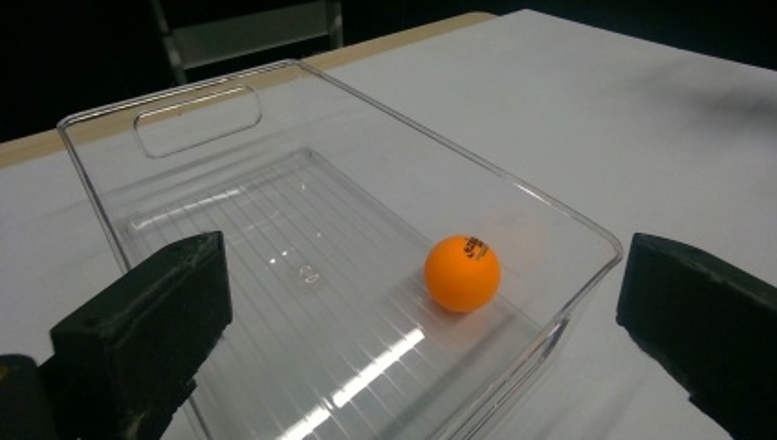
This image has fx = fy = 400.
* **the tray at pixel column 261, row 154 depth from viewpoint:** 13.5 inches
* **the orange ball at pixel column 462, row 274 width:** 1.5 inches
